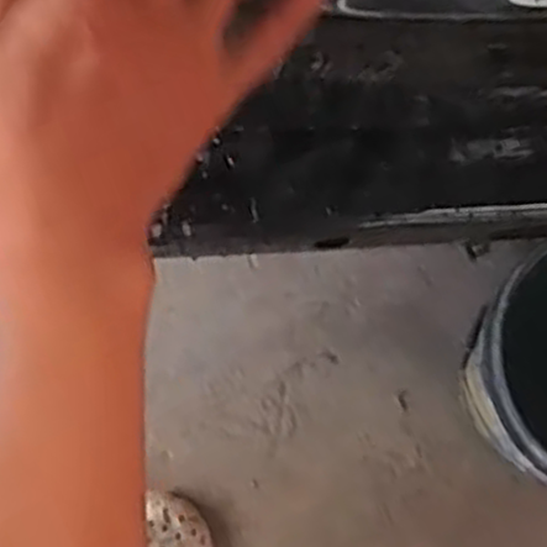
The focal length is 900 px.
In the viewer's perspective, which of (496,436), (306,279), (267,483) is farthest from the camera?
(306,279)

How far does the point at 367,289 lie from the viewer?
1.368m

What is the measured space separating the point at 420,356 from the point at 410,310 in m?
0.073

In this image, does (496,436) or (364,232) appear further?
(496,436)

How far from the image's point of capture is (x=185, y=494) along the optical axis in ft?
4.037

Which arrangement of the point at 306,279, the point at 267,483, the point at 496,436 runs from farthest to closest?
1. the point at 306,279
2. the point at 267,483
3. the point at 496,436

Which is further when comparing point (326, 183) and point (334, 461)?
point (334, 461)

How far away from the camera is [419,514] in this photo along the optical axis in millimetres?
1200

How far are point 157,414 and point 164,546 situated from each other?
179mm

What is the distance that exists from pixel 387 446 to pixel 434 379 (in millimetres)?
125

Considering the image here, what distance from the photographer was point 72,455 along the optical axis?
308mm

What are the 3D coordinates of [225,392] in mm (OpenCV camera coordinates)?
(-66, 164, 1265)

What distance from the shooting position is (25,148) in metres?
0.297

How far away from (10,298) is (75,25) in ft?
0.310

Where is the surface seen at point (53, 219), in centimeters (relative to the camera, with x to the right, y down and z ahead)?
(-7.4, -1.8, 30.6)

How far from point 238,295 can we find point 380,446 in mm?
288

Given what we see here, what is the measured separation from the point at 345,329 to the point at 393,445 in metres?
0.168

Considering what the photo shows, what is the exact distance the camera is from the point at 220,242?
649 mm

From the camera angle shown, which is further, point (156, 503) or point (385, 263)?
point (385, 263)

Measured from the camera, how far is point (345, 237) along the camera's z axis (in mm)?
648

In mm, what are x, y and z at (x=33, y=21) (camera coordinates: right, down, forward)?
(-78, -82, 290)

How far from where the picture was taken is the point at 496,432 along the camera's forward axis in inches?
43.61

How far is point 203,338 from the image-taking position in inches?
50.61
